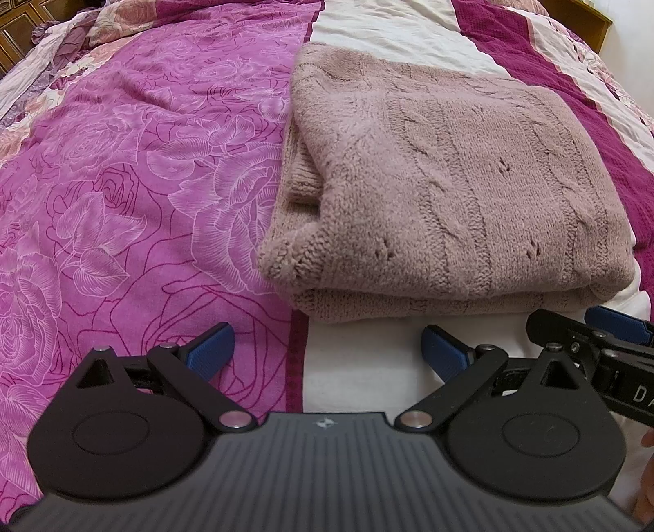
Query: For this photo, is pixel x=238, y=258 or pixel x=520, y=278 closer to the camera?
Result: pixel x=520, y=278
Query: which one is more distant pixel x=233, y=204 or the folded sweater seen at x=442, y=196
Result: pixel x=233, y=204
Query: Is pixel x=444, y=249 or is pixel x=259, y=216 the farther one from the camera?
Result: pixel x=259, y=216
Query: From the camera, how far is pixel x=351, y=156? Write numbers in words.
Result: eleven centimetres
